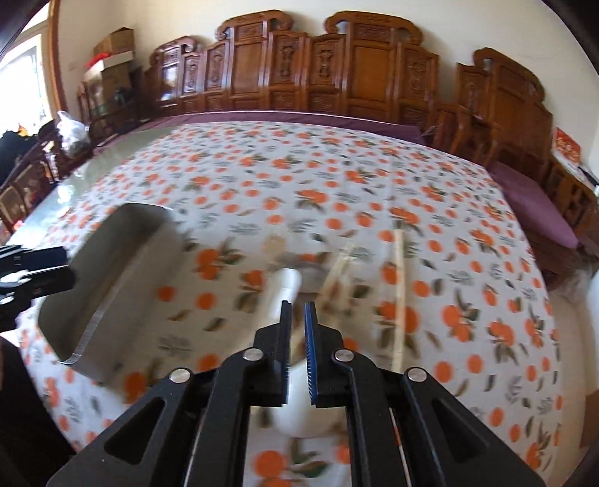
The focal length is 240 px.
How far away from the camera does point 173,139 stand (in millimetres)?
594

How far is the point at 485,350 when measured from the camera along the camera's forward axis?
0.549 feet

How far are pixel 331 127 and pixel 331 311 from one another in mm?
543

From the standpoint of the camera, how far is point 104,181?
1.456 ft

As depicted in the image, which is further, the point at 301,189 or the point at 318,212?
the point at 301,189

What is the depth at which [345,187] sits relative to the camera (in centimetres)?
36.2

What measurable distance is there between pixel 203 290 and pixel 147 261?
0.219 ft

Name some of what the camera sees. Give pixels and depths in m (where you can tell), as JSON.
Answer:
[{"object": "chopsticks", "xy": [399, 284], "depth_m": 0.231}, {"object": "white spoon", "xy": [288, 282]}, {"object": "tray", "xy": [119, 269], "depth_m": 0.241}]

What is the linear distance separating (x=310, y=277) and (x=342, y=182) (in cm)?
19.7

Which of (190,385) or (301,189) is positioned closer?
(190,385)

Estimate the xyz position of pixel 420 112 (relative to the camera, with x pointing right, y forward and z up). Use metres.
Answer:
(0.621, 0.950, 0.678)

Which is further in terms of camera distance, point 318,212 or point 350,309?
point 318,212

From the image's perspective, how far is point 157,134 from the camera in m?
0.67

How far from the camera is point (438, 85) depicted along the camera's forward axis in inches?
33.67

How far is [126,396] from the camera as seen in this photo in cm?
13.6

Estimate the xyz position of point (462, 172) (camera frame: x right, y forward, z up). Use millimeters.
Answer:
(390, 445, 174)

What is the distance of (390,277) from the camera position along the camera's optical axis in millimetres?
238

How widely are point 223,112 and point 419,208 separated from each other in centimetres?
131.1
